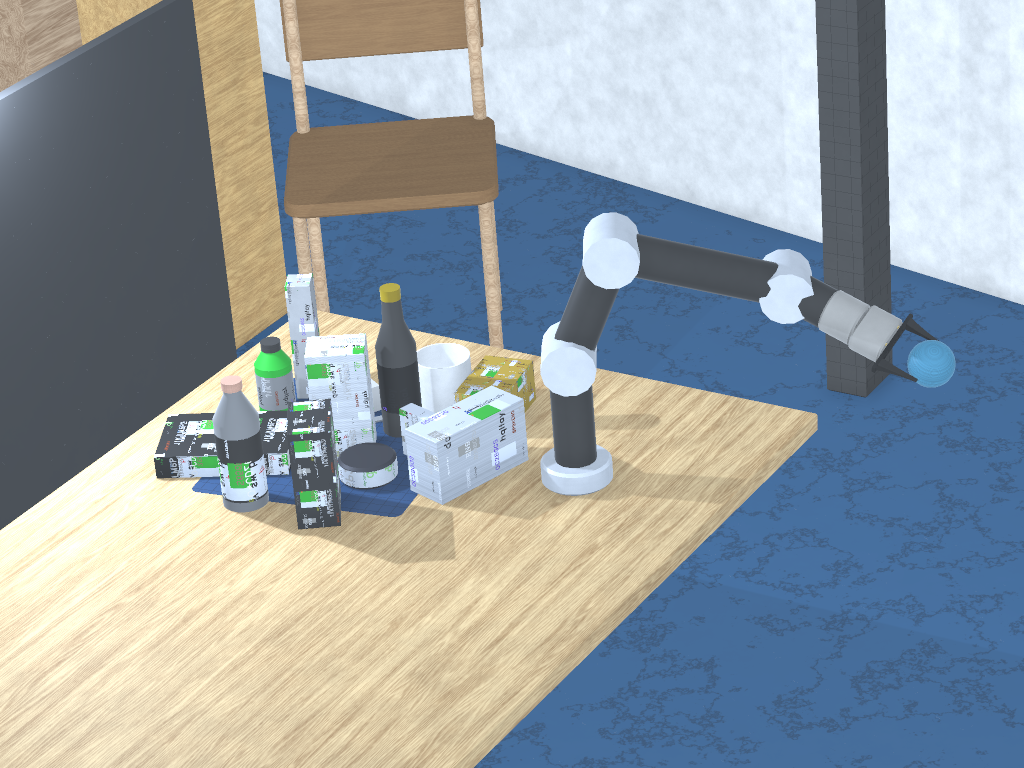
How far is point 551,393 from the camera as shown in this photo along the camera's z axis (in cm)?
451.1

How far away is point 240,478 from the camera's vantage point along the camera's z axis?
14.916 feet

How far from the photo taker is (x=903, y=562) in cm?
602.1

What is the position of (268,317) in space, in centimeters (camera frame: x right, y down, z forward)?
(-53.7, -14.7, 710.1)

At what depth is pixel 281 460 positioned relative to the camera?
15.263 ft

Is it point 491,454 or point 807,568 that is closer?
point 491,454

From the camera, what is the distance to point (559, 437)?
4532 millimetres

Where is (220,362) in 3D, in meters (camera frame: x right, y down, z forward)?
(-0.477, -0.035, 5.261)

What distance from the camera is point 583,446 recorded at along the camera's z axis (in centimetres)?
453.2

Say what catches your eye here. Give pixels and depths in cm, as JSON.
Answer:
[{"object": "bottle", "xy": [274, 376], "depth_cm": 478.5}]

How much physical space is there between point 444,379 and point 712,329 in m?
2.25

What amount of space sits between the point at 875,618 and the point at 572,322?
5.265ft

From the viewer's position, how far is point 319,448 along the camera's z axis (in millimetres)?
4458

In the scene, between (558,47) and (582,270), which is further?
(558,47)

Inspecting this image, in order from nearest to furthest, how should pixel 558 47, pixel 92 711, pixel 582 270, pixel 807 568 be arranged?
pixel 92 711
pixel 582 270
pixel 807 568
pixel 558 47

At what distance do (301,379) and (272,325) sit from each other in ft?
7.47

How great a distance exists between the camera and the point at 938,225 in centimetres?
702.4

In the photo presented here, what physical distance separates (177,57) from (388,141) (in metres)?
1.83
